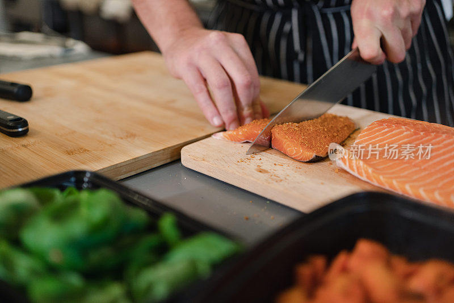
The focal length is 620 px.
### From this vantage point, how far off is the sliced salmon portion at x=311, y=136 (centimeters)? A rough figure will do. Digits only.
77

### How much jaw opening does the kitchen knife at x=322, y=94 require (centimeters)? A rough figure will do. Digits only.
4

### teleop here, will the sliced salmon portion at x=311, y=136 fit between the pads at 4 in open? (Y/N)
Y

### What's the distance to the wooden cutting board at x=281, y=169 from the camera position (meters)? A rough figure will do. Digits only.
0.73

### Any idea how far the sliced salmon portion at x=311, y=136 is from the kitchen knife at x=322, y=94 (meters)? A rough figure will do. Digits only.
0.09

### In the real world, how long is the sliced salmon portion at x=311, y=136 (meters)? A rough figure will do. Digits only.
0.11

